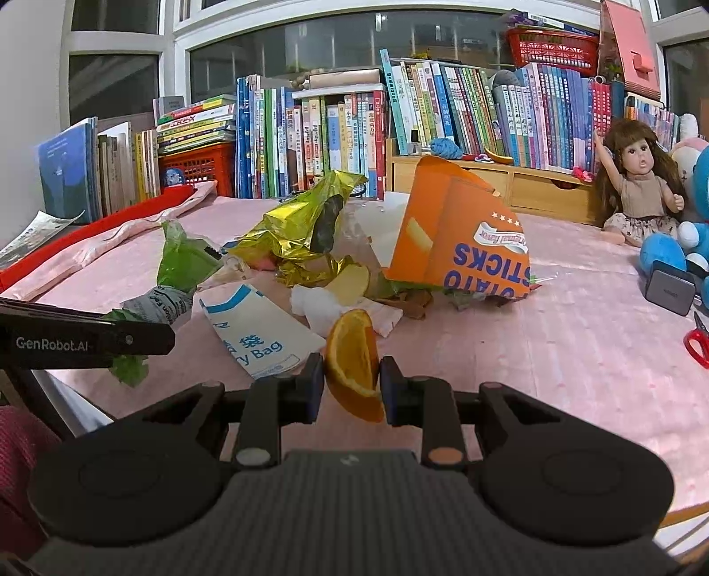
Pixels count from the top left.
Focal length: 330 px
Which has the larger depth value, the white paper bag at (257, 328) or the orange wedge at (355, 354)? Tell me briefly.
The white paper bag lies farther out.

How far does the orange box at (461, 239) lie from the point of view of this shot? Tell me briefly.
I'd estimate 203 mm.

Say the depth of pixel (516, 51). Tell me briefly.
The camera is 513 mm from pixel (516, 51).

